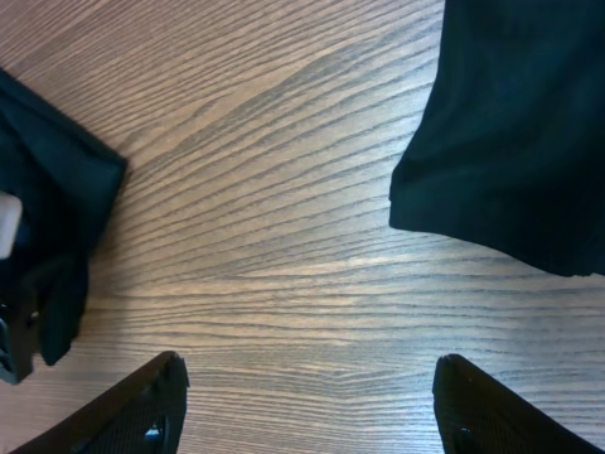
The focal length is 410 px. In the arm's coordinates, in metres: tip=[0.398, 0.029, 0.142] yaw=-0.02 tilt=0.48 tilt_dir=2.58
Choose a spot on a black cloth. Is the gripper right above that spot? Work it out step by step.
Black cloth: pixel (8, 144)
Where the gripper would land: (419, 241)
Error right in the picture ≈ -0.345 m
Error up in the picture ≈ 0.052 m
Picture right, in the arm's axes = (cos(yaw), sin(yaw)) = (cos(-0.02), sin(-0.02)) = (1.000, -0.020)
Picture up, in the arm's axes = (-sin(yaw), cos(yaw)) = (0.020, 1.000)
Move = error right · picture right + error up · picture up = -0.345 · (1.000, -0.020) + 0.052 · (0.020, 1.000) = (-0.344, 0.059) m
Target = tip + move = (0.398, 0.029) + (-0.344, 0.059) = (0.054, 0.088) m
Length of the move = √((-0.344)² + 0.059²) = 0.349 m
Lined up (within 0.02 m)? 0.349 ≥ 0.02, so no
